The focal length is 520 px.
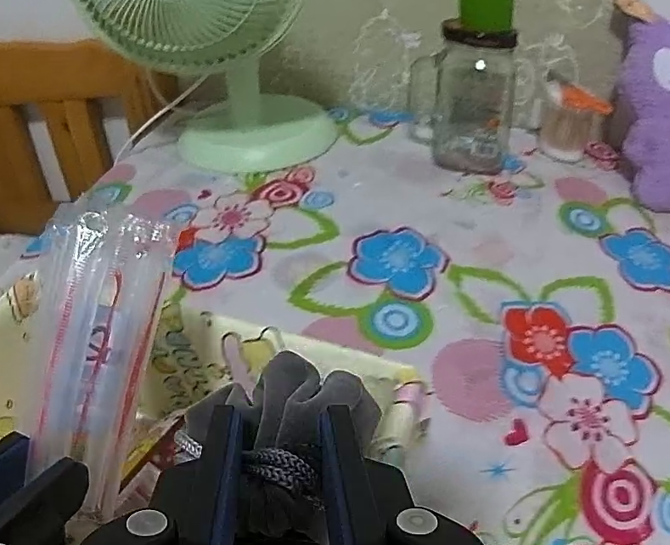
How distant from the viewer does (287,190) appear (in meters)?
0.474

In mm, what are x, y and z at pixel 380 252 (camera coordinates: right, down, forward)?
(34, -15, 397)

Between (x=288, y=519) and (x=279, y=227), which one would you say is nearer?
(x=288, y=519)

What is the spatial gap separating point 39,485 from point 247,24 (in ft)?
1.232

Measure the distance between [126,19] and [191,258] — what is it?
0.211 m

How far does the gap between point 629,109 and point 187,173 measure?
0.469 metres

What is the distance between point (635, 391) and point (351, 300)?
0.203m

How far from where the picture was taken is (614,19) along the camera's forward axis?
0.480 m

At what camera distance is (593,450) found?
25.9 centimetres

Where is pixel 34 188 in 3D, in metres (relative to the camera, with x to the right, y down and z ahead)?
(-0.515, -0.151, 0.790)

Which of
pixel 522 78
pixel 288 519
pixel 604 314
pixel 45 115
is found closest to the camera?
pixel 288 519

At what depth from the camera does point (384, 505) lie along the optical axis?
0.087 meters

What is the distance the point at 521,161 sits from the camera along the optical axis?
1.695 ft

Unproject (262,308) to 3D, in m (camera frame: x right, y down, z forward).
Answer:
(-0.049, 0.024, 0.354)

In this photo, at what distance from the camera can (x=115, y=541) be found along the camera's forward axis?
0.070 metres

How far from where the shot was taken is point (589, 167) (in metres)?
0.514

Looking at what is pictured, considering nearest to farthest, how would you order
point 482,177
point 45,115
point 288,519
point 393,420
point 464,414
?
point 288,519
point 393,420
point 464,414
point 482,177
point 45,115

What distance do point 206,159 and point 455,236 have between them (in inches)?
10.23

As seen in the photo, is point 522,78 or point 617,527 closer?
point 617,527

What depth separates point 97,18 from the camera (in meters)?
0.392

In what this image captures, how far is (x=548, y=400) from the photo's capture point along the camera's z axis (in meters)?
0.288

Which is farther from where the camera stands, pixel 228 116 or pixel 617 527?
pixel 228 116

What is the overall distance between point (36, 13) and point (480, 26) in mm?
610
